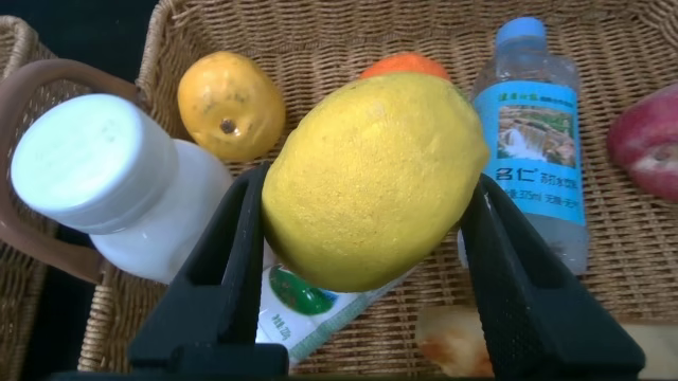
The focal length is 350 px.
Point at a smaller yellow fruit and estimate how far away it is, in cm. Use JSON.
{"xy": [230, 104], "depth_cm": 21.4}
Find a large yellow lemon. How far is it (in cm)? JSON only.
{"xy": [370, 181], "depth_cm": 9.7}
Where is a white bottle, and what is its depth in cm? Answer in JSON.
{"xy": [117, 181], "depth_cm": 9.2}
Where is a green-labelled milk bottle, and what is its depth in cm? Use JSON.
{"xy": [307, 307], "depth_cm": 17.2}
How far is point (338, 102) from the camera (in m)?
0.10
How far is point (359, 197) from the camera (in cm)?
9.8
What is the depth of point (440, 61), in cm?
28.6
